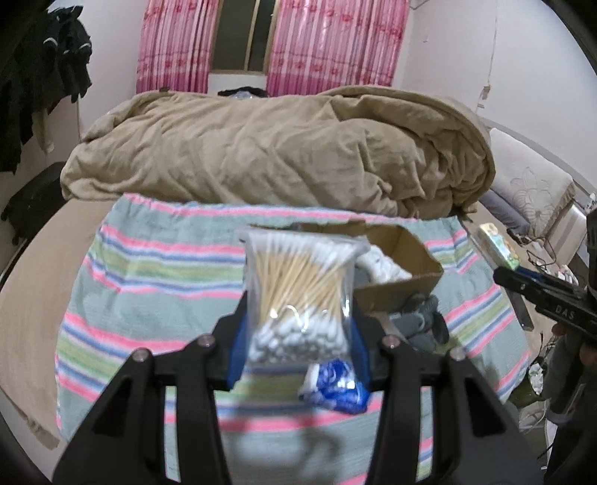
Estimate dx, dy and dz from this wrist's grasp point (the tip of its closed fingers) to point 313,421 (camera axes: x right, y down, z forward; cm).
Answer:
(1.6, 13.7, 3.8)

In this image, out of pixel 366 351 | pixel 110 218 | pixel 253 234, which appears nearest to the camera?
pixel 366 351

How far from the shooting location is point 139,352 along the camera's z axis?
62 millimetres

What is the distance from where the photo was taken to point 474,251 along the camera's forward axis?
0.448 meters

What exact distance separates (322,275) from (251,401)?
0.163 metres

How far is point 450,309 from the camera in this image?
1.004ft

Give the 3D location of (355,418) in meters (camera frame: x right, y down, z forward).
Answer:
(0.057, 0.176, 0.173)

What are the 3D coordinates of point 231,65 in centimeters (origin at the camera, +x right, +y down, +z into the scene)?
(-77.0, -205.2, 200.6)

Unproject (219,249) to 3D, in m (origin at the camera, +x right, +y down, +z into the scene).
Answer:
(-0.121, 0.012, 0.344)

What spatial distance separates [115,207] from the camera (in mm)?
296

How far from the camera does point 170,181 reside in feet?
1.351

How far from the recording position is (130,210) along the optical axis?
1.024 feet

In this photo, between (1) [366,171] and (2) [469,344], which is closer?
(2) [469,344]

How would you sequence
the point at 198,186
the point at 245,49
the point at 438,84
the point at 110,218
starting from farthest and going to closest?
the point at 245,49 → the point at 438,84 → the point at 198,186 → the point at 110,218

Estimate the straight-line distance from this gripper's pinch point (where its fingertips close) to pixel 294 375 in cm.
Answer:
13.2

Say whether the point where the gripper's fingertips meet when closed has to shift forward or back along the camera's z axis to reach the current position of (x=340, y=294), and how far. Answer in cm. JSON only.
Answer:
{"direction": "back", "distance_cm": 2.8}

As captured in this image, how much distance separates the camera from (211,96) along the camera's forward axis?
64.3 centimetres

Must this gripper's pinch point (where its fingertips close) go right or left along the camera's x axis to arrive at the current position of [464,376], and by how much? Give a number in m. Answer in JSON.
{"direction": "right", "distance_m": 0.055}

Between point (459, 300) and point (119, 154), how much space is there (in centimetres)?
77.0

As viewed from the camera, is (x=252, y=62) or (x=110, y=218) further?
(x=252, y=62)

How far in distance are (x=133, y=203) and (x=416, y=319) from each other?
1.541ft

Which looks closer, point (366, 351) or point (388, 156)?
point (366, 351)

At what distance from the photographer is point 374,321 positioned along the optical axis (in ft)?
0.292

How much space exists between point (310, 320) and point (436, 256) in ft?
1.456

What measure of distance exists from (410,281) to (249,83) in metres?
2.781

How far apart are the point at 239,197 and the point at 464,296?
0.478 m

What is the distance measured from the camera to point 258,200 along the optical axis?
0.451 m
